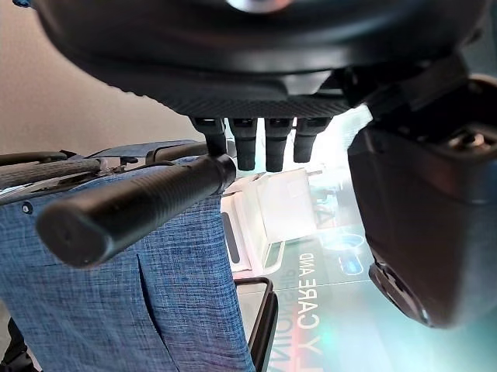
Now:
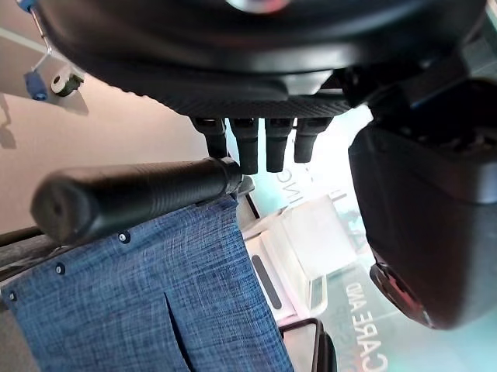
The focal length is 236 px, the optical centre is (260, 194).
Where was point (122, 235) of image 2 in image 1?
hidden
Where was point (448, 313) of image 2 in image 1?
on the gripper
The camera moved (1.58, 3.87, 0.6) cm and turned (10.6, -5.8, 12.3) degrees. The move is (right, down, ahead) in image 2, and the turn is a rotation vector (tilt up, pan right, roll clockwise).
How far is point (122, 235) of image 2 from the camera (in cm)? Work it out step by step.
Same point in image 1: hidden, so can't triangulate
Depth by eye: about 24.5 cm
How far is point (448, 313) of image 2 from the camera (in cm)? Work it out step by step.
Same point in image 1: it moves with the camera, so can't triangulate
Depth by eye: about 6.8 cm
